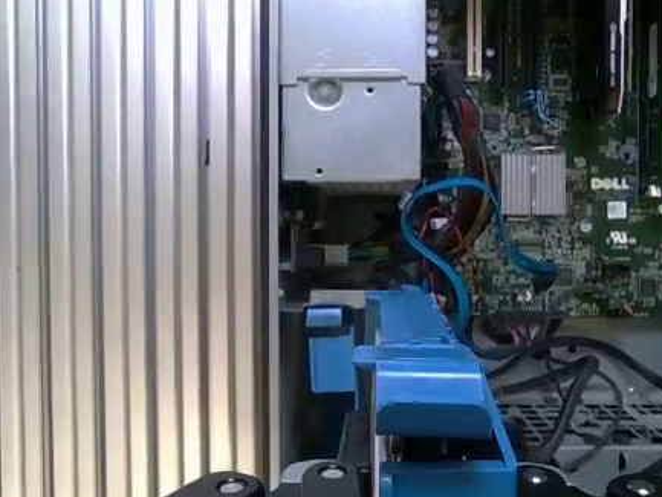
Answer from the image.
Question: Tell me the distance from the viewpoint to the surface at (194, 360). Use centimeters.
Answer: The z-distance from the camera to the surface at (194, 360) is 43.2 centimeters.

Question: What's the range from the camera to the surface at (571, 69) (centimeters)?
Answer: Seen from the camera, the surface at (571, 69) lies at a depth of 40.3 centimeters.

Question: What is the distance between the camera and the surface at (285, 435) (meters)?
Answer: The distance between the lens and the surface at (285, 435) is 0.307 meters.

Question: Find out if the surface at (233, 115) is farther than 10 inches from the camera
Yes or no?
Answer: Yes.

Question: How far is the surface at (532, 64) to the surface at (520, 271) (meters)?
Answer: The 3D distance between the surface at (532, 64) and the surface at (520, 271) comes to 0.140 meters.

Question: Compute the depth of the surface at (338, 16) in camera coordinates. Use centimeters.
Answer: Relative to the camera, the surface at (338, 16) sits at a depth of 26.7 centimeters.

